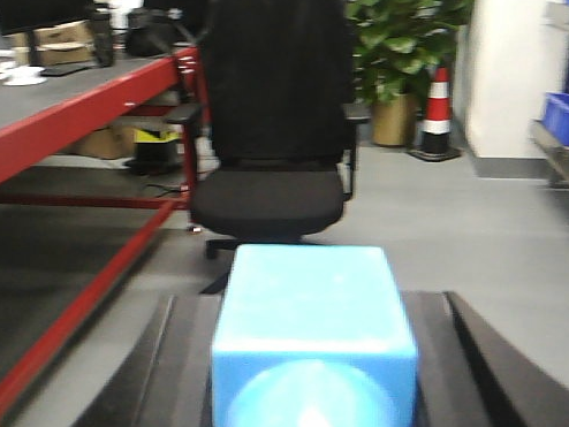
From the viewpoint of this photo, the surface at 251,201 is 1.78 m away.
From the viewpoint of this photo, the surface at 141,310 is 1.98 m away.
From the viewpoint of this photo, the surface at 467,124 is 3.15 m away.
From the viewpoint of this photo, the surface at 73,242 is 2.44 m away.
From the viewpoint of this photo, the surface at 566,326 is 1.79 m away.
